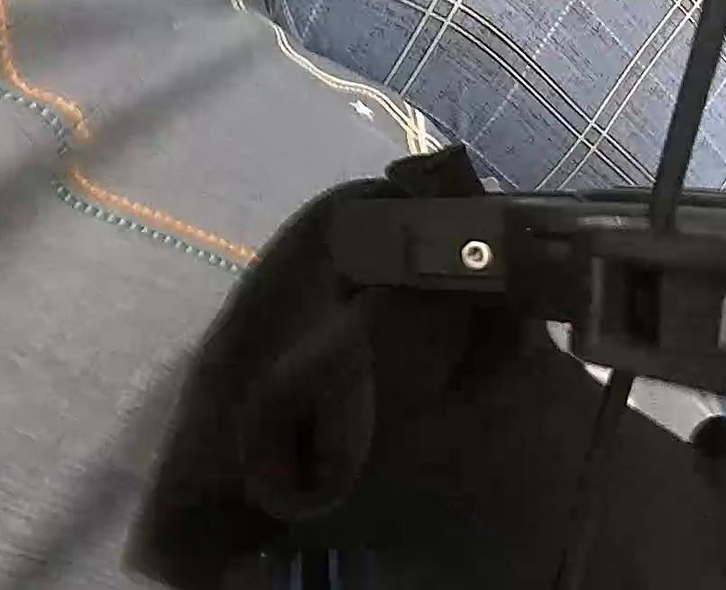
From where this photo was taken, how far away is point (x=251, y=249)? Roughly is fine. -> 0.19 m
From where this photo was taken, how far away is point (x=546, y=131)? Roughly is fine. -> 0.41 m
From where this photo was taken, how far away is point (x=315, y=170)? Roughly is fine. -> 0.25 m
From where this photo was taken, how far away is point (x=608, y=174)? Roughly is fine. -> 0.43 m
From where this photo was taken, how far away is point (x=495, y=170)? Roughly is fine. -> 0.44 m
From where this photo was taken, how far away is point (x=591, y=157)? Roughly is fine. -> 0.42 m
